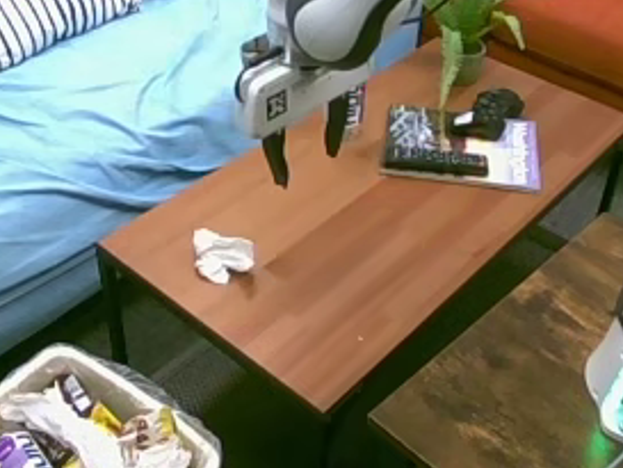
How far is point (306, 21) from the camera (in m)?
0.864
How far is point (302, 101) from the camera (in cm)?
105.7
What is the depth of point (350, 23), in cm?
84.8
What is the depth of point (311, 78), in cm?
105.6
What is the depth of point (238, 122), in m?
1.032
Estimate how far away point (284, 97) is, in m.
1.035
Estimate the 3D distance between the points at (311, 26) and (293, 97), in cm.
19.0
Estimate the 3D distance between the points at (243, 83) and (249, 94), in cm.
1.5
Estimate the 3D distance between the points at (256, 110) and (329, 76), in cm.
11.5
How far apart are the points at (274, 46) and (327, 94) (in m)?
0.106
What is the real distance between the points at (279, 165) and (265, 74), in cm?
13.5
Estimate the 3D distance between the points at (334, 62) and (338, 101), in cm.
24.5
